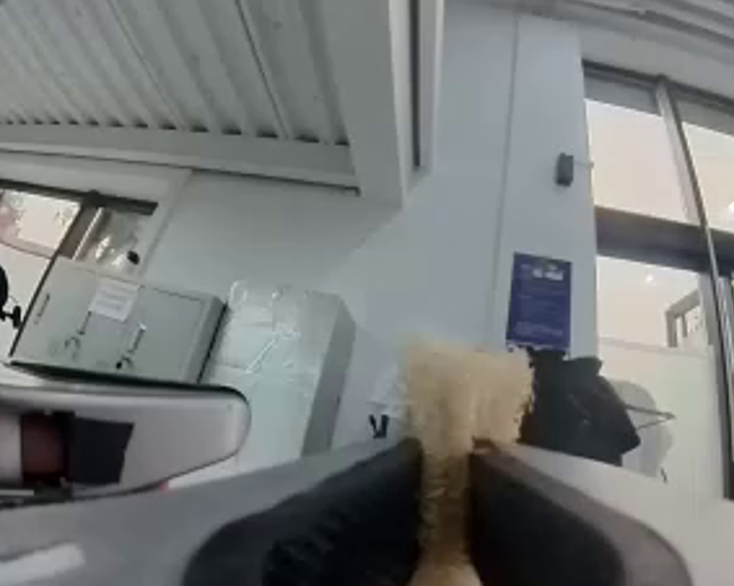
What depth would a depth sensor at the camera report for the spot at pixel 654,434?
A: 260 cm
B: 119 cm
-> B
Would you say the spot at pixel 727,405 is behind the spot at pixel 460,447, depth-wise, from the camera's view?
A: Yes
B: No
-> A
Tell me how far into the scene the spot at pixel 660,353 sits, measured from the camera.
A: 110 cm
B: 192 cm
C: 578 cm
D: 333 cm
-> B
